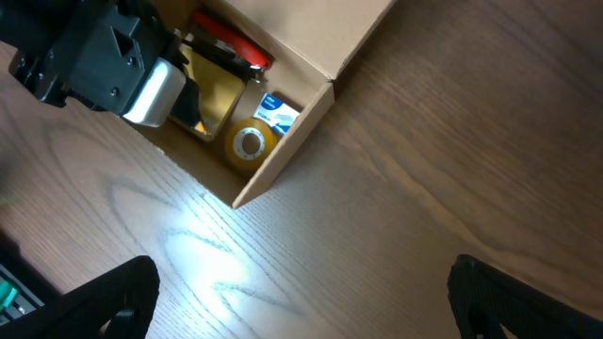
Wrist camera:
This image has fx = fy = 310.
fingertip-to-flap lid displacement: right by 18 mm, up by 72 mm, forward by 187 mm
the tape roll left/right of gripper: left
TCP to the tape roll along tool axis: 250 mm
